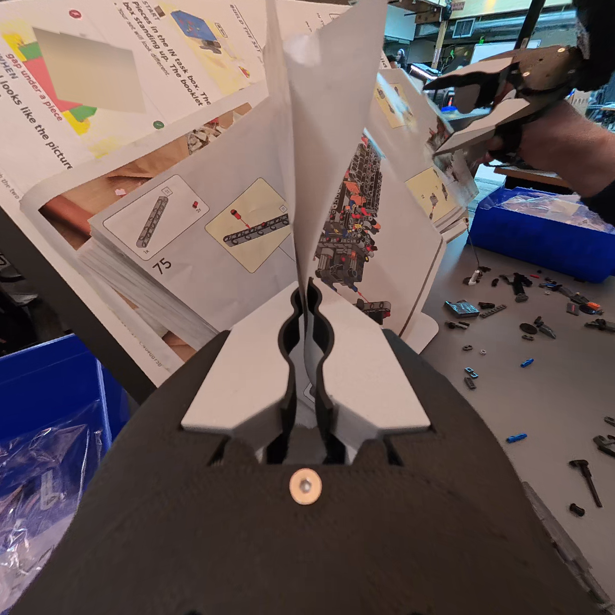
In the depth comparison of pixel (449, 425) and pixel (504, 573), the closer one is pixel (504, 573).
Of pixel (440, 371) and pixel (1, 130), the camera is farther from pixel (440, 371).
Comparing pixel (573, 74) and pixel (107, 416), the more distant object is pixel (573, 74).
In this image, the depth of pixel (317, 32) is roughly 9 centimeters.
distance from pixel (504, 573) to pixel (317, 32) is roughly 15 centimeters
